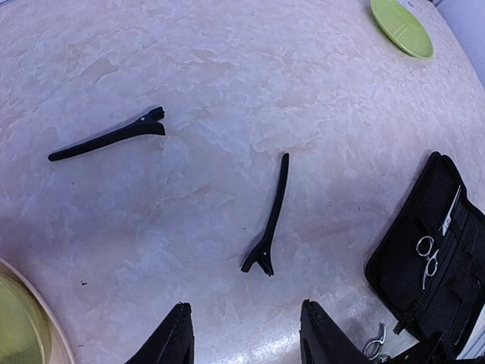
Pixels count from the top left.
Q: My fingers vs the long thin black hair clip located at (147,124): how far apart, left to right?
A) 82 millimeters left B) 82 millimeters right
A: A
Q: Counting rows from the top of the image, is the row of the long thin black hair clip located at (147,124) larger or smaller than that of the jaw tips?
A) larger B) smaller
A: B
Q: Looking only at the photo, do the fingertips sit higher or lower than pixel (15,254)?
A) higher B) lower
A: B
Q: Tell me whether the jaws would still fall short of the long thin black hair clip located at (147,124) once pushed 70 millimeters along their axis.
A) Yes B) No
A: A
